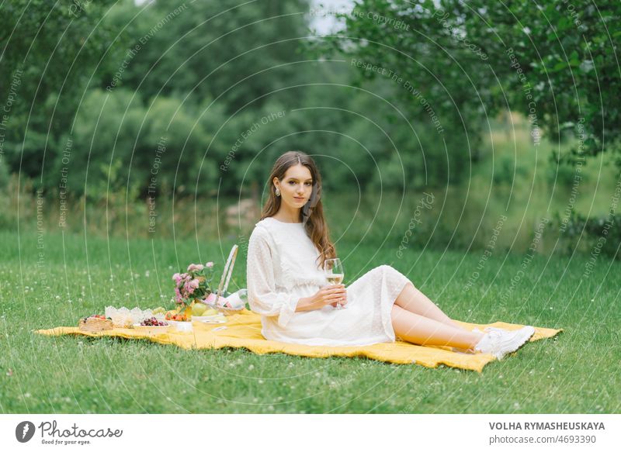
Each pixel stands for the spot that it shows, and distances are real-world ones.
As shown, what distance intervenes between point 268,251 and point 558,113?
8.51 metres

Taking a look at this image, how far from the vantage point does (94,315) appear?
278 inches

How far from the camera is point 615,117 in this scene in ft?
37.5

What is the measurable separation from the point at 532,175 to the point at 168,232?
51.3 ft

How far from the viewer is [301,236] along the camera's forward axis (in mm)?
7020

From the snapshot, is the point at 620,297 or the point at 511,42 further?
the point at 511,42

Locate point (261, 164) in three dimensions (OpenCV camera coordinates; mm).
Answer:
(-2058, -2560, 32375)

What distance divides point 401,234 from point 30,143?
15678 millimetres

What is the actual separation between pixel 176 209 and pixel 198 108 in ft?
48.8

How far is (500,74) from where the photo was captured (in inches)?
561

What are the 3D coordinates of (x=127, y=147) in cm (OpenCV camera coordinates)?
(-674, -289, 2859)

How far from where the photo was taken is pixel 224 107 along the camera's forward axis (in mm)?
34094

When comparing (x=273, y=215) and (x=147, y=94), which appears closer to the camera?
(x=273, y=215)

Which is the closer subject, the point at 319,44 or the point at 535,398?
the point at 535,398

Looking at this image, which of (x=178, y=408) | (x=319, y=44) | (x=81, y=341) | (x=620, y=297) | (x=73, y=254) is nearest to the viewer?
(x=178, y=408)

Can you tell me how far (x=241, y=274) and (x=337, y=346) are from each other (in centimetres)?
470

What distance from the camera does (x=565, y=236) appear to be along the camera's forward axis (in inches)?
542

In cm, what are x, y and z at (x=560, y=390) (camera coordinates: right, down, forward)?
(184, 122, 573)

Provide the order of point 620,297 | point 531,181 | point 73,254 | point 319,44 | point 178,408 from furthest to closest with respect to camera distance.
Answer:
point 531,181 → point 319,44 → point 73,254 → point 620,297 → point 178,408

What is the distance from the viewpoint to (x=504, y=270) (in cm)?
1091

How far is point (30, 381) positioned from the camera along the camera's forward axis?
559 centimetres

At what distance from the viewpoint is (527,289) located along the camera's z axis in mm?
9391

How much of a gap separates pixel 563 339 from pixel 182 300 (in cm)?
376
